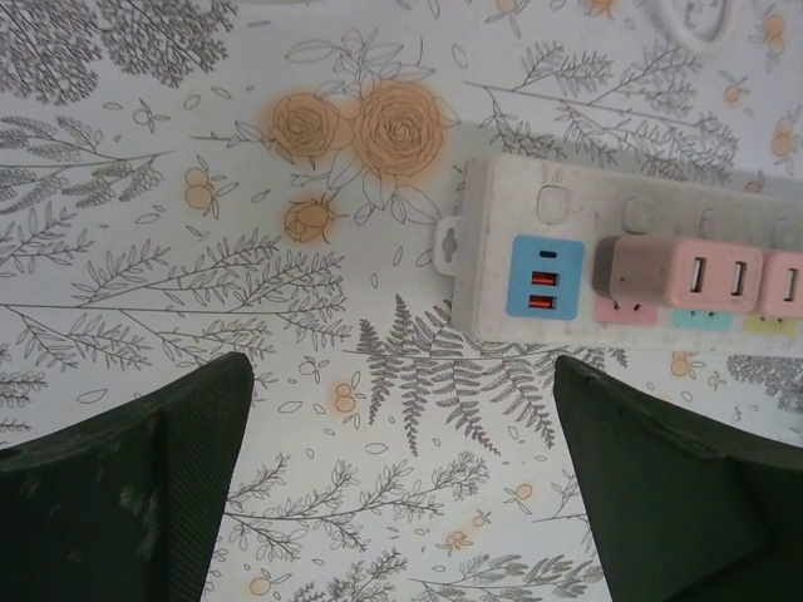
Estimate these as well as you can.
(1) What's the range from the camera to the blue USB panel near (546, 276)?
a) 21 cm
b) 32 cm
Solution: a) 21 cm
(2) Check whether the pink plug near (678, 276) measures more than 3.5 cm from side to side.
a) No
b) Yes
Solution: a) No
